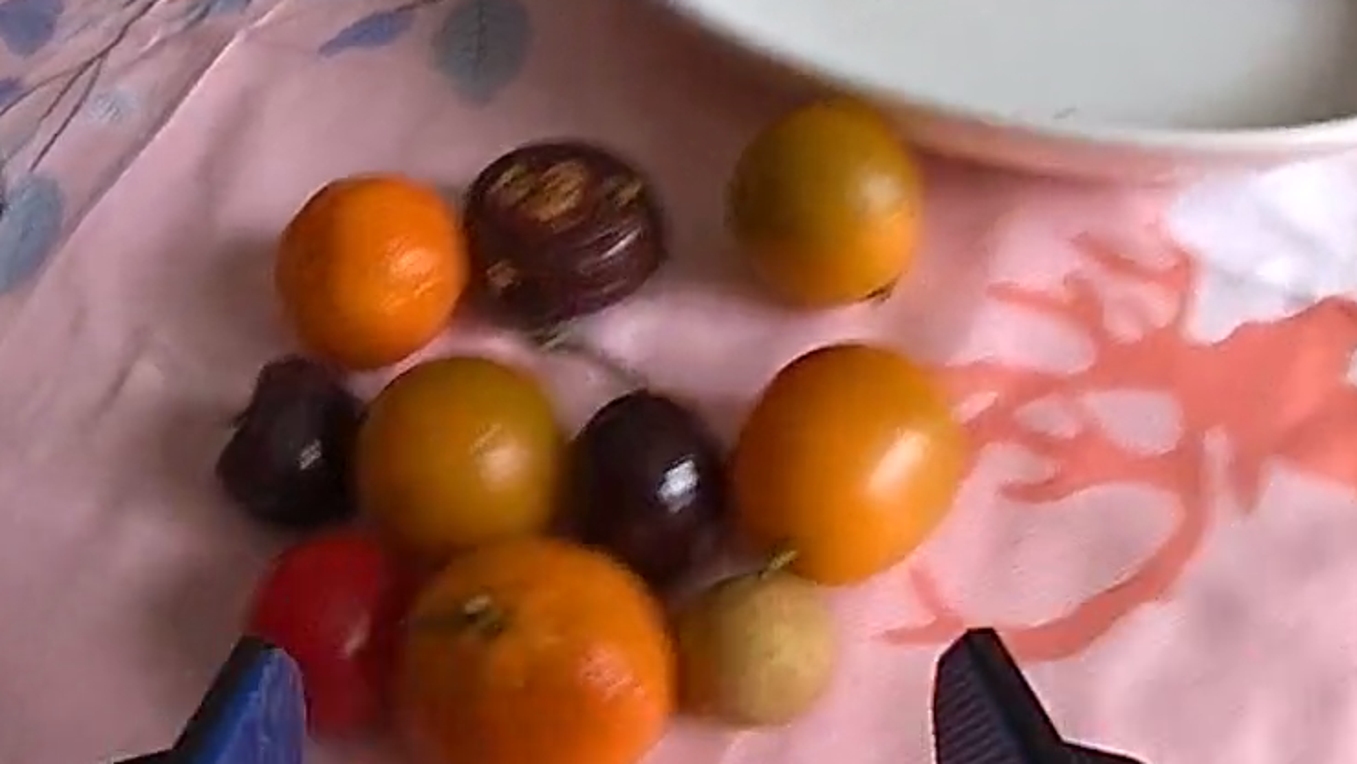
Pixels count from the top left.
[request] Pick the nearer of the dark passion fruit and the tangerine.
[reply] the tangerine
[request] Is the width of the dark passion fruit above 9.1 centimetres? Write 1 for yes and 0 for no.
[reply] 0
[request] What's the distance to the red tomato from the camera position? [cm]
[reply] 16.6 centimetres
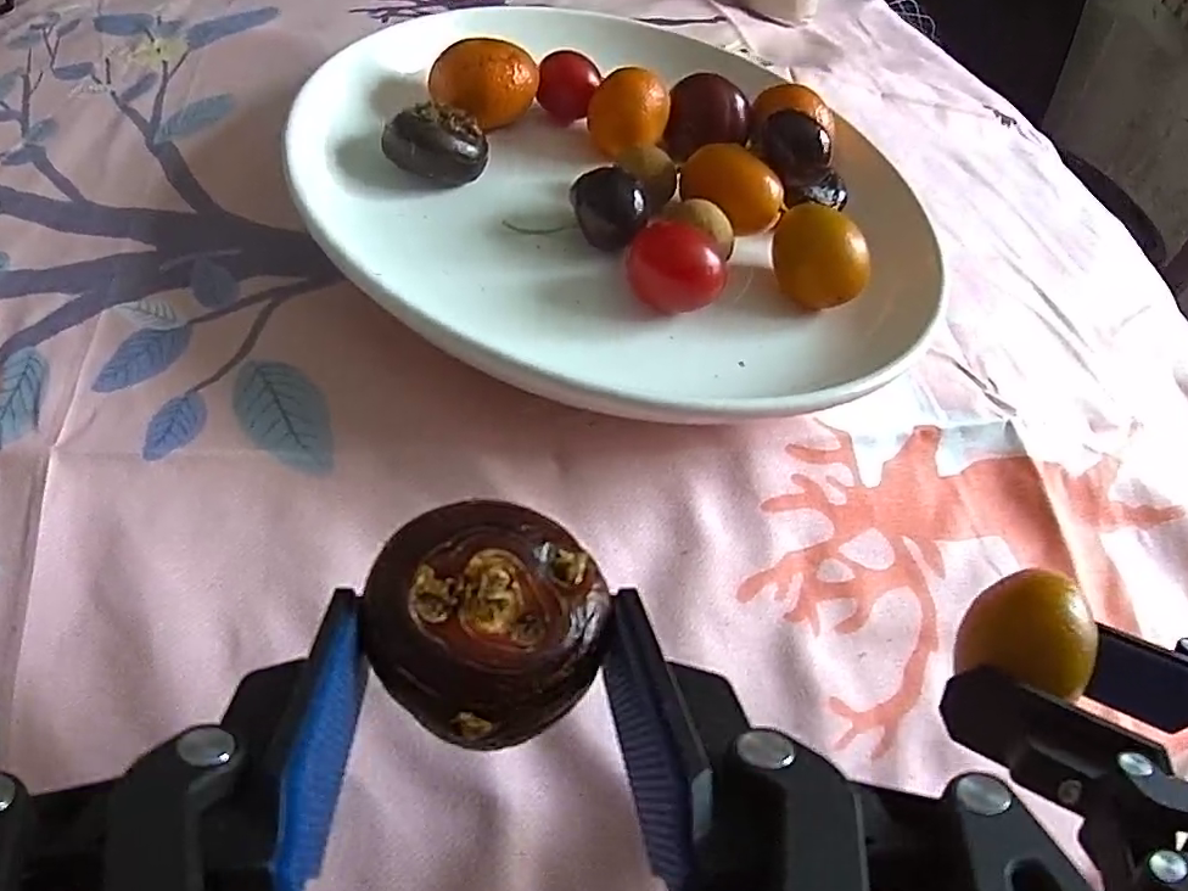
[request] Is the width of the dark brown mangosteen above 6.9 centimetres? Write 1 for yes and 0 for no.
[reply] 0
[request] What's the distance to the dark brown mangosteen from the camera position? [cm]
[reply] 10.7 centimetres
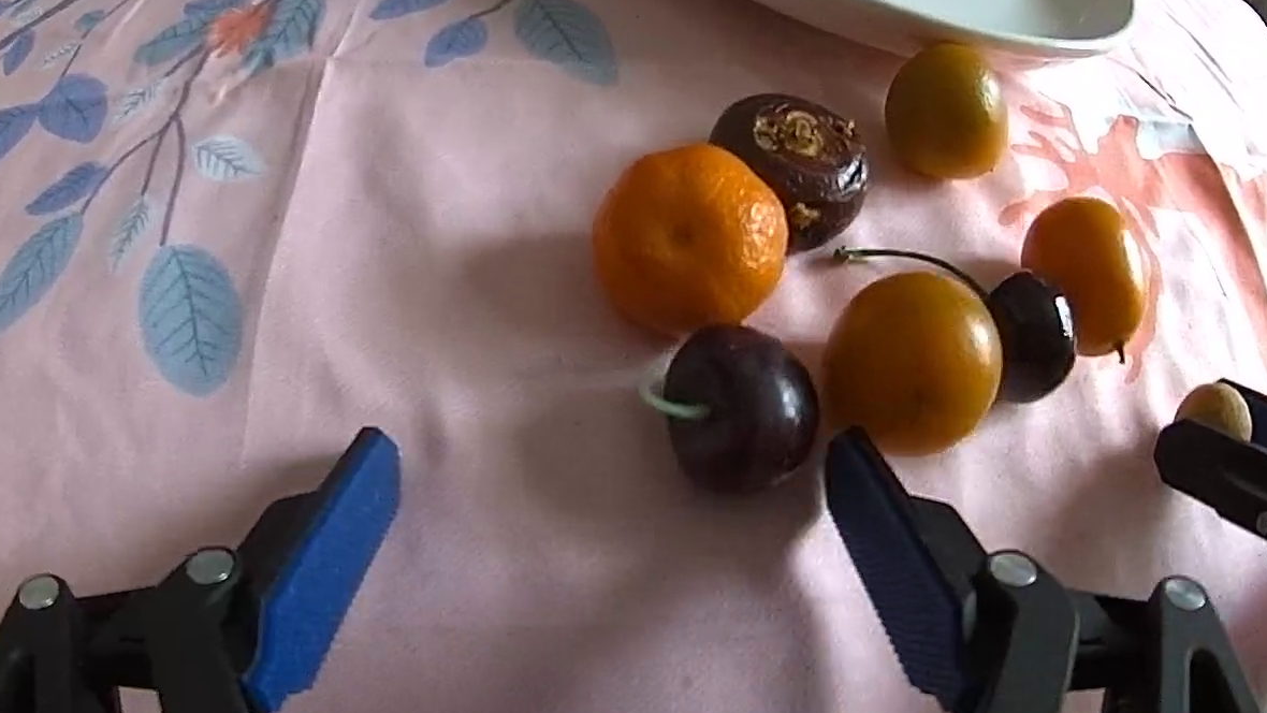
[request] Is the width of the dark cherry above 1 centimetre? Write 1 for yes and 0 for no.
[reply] 1
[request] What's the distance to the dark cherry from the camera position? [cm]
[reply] 10.7 centimetres
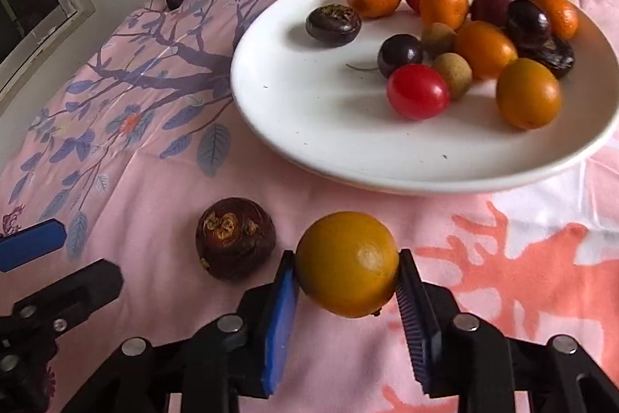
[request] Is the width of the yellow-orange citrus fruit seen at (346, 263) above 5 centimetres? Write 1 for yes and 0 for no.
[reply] 0
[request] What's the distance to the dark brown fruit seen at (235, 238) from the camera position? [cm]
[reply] 14.5 centimetres
